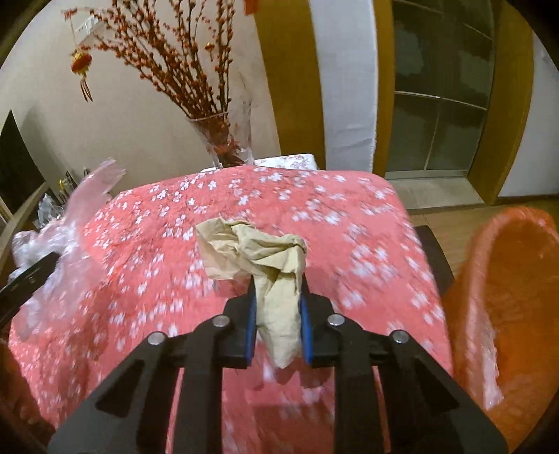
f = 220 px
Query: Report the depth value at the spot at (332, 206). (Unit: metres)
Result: about 0.180 m
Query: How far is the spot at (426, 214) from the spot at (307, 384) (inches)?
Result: about 47.4 in
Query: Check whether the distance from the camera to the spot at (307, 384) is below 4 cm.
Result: no
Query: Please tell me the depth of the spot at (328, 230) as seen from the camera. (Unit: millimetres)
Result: about 164 mm
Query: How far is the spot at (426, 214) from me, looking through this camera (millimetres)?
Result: about 983 mm
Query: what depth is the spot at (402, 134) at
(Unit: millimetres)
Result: about 955 mm
